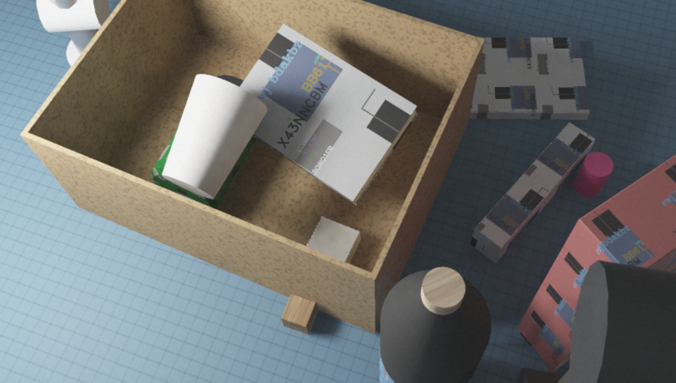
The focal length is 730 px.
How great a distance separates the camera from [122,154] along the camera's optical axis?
0.941 meters

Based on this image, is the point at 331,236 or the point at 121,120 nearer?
the point at 331,236

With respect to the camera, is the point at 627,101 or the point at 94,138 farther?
the point at 627,101

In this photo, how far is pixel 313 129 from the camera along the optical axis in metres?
0.808

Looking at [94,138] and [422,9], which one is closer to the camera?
[94,138]

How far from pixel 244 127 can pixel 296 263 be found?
0.152 meters

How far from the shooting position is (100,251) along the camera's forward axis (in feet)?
2.893

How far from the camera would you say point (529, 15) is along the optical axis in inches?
40.09

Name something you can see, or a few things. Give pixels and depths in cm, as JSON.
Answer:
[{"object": "book", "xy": [326, 113], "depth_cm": 80.8}, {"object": "block", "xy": [300, 313], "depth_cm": 80.2}]

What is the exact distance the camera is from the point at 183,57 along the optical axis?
1.009m

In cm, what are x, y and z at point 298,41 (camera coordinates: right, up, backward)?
(-4.4, 16.9, -82.7)

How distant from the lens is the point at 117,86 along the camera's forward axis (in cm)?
88.5

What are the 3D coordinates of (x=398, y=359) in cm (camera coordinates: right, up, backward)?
(4.7, -13.0, -57.0)

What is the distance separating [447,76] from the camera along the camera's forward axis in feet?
2.831

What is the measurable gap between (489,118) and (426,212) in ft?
0.550

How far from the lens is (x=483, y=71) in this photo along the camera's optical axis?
960mm

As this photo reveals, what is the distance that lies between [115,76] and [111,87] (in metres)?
0.015

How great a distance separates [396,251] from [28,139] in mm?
398
